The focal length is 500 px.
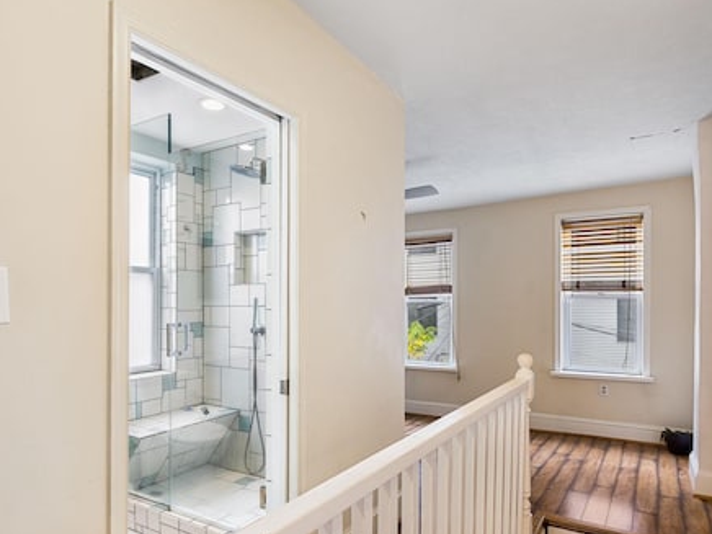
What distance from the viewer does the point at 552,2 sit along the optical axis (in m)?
1.88

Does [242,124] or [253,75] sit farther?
[242,124]

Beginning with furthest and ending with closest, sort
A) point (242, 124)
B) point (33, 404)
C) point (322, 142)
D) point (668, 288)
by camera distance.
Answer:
point (668, 288) → point (242, 124) → point (322, 142) → point (33, 404)

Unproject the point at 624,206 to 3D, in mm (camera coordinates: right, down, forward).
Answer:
(2337, -520, 4425)

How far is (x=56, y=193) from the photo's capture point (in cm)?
113

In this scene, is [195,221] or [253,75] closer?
[253,75]

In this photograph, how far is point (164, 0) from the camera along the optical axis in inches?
55.4

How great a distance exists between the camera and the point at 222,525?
2411 mm

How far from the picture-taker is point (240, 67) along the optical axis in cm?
167

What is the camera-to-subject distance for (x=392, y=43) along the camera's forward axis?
85.2 inches

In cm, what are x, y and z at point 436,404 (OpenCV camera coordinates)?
(87, 149, 536)

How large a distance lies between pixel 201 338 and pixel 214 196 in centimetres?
97

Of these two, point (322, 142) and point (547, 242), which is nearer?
point (322, 142)

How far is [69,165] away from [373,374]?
5.14 feet

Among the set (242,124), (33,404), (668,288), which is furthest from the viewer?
(668,288)

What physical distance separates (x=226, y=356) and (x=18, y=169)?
96.3 inches

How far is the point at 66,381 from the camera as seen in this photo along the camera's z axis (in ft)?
3.66

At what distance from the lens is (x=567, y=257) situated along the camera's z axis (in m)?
4.71

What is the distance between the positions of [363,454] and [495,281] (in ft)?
10.6

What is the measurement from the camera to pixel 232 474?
3078 mm

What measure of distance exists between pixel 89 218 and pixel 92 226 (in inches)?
0.8

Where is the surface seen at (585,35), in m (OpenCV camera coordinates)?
(0.93, -0.94, 2.09)

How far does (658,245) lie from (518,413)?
3.00 meters
